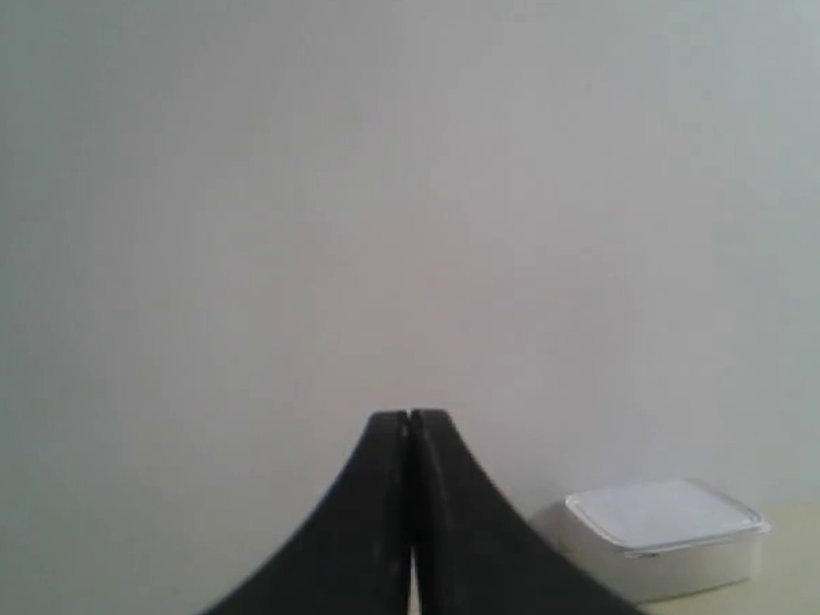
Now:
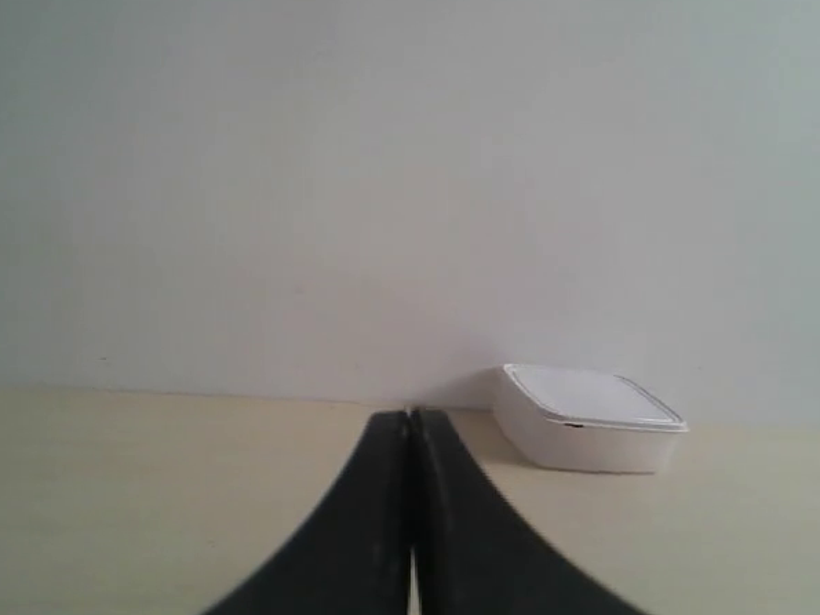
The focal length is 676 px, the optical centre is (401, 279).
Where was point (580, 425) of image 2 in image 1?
[655, 553]
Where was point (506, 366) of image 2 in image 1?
[568, 498]
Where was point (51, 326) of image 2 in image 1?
[122, 575]
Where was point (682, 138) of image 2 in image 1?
[674, 238]
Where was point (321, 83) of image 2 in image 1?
[321, 286]
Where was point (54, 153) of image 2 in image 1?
[96, 416]
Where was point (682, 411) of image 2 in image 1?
[762, 496]
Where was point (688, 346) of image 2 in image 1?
[746, 430]
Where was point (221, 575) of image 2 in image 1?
out of view
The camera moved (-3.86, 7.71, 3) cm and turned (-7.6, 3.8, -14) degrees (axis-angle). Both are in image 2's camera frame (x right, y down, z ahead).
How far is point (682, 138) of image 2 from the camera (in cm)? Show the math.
Same point in image 1: (674, 238)
Lens distortion: small
Corrected for the turn = (674, 238) rotated by (7.6, -3.8, 14) degrees = (639, 211)
Parallax in y = 211 - 138 = 73 px
Pixels from centre = 211 - 279 = -68 px
Depth = (focal length × move down - pixels from centre × move ahead) / parallax = (676 × 7.71 - (-68) × 3) / 73 = (5211.96 - (-204)) / 73 = 5415.96 / 73 = 74.2 cm
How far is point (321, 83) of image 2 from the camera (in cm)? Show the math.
Same point in image 1: (321, 286)
Lens distortion: small
Corrected for the turn = (321, 286) rotated by (7.6, -3.8, 14) degrees = (286, 171)
Parallax in y = 171 - 83 = 88 px
Pixels from centre = 171 - 279 = -108 px
Depth = (focal length × move down - pixels from centre × move ahead) / parallax = (676 × 7.71 - (-108) × 3) / 88 = (5211.96 - (-324)) / 88 = 5535.96 / 88 = 62.9 cm
